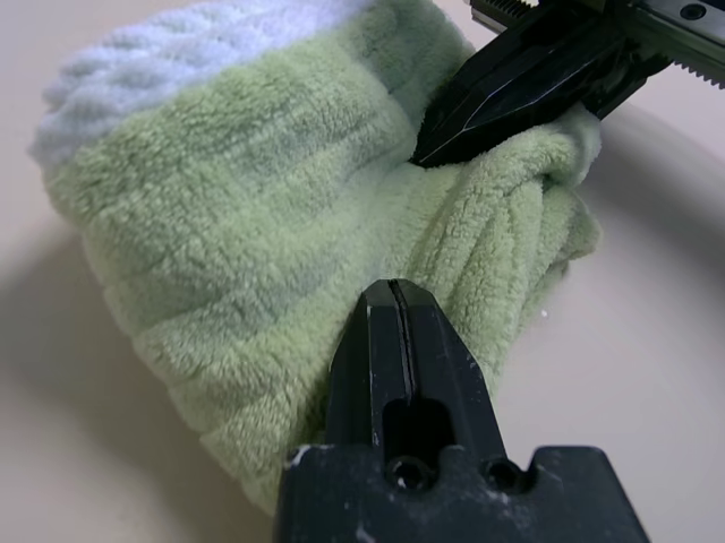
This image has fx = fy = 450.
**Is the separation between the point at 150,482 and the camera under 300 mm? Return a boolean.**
True

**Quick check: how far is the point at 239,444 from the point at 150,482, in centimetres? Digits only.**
3.1

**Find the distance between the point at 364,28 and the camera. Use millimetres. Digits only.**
115

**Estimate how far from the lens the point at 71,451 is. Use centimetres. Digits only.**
10.2

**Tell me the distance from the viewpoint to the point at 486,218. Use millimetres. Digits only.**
121

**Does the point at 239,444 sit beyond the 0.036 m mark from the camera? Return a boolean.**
True

